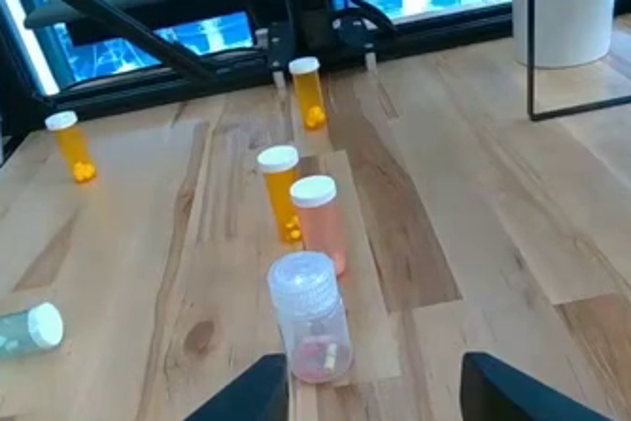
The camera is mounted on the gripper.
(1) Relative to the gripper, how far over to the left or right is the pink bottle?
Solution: left by 2.0 cm
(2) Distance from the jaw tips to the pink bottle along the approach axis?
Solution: 24.4 cm
